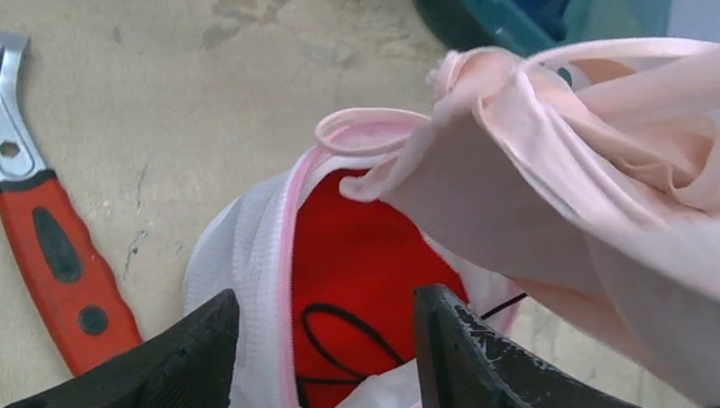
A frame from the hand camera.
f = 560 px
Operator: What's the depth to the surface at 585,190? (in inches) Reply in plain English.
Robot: Around 5.0 inches.
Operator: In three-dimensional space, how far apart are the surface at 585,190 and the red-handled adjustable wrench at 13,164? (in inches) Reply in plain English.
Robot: Estimated: 10.4 inches.
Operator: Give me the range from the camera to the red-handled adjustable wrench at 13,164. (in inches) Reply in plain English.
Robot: Its depth is about 10.7 inches.
